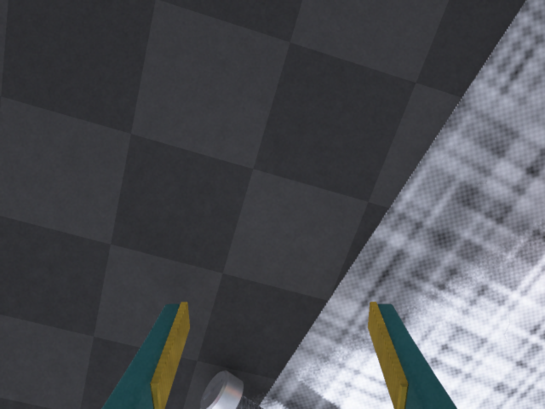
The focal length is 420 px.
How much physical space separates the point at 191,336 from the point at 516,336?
0.371 feet

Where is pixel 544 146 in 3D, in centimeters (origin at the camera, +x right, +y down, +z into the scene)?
(8.0, -1.7, 12.2)

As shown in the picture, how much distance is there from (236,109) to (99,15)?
4.3 centimetres

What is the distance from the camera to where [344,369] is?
15.0cm

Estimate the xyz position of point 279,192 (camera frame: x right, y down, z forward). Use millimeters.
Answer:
(2, -4, 127)

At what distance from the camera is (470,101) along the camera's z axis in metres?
0.12

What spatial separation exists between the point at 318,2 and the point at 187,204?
0.07 meters

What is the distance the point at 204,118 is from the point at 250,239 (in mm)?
40

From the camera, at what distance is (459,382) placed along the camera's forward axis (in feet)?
0.50

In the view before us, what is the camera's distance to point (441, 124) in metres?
0.12

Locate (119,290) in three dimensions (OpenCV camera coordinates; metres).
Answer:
(-0.051, 0.029, 0.139)

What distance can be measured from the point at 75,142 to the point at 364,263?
0.10 meters

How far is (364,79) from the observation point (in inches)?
4.58

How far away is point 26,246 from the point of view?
13.3 cm

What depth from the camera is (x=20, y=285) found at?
0.454 ft

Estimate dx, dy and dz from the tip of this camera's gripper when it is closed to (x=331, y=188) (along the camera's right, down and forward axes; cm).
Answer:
(1.6, -3.9, -0.5)

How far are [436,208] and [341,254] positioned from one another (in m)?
0.03

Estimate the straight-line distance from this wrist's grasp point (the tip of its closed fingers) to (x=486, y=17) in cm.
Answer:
10.3

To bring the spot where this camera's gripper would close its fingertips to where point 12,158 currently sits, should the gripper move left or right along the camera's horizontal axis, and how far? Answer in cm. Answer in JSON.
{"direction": "left", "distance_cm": 7.9}

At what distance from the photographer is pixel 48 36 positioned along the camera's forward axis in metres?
0.11

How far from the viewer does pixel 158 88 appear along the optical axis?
0.12m
